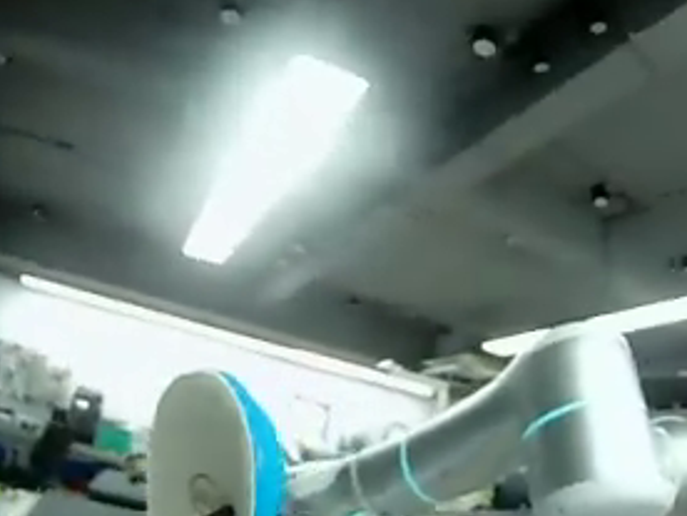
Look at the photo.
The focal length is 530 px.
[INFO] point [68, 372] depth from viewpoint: 4265 mm.
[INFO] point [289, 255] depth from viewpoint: 4087 mm.
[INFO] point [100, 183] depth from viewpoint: 3536 mm.
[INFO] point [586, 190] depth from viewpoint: 2902 mm.
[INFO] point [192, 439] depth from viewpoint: 115 mm.
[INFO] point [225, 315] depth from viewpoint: 4785 mm.
